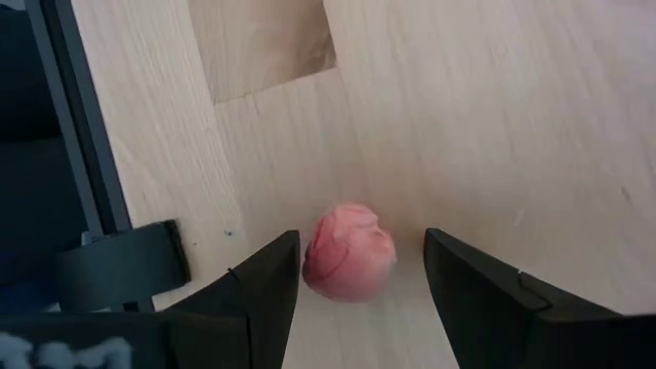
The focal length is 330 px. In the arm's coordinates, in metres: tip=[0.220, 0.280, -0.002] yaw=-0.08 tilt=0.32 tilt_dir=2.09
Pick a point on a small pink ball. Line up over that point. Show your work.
Small pink ball: at (350, 251)
Where the gripper would land: (361, 242)
Offset right in the picture ≈ -0.002 m
Offset up in the picture ≈ 0.002 m
Picture right, in the arm's axes = (cos(yaw), sin(yaw)) = (cos(-0.08), sin(-0.08)) = (0.997, -0.080)
Picture up, in the arm's axes = (-sin(yaw), cos(yaw)) = (0.080, 0.997)
Move = offset right * picture right + offset up * picture up = -0.002 * (0.997, -0.080) + 0.002 * (0.080, 0.997) = (-0.002, 0.002) m
Goal = tip + move = (0.220, 0.280) + (-0.002, 0.002) = (0.218, 0.282) m
Distance to move = sqrt((-0.002)^2 + 0.002^2) = 0.003 m
Lined up already (within 0.02 m)? 0.003 < 0.02, so yes
